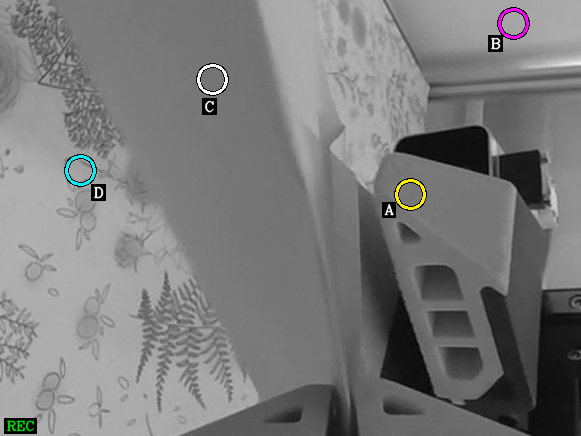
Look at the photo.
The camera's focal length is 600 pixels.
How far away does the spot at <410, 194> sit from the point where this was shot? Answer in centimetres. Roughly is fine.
14 cm
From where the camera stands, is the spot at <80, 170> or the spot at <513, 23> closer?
the spot at <80, 170>
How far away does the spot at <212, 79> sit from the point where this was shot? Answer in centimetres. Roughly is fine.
9 cm
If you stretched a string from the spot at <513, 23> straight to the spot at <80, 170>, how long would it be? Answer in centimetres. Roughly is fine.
65 cm
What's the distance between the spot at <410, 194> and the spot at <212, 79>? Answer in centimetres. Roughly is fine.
6 cm
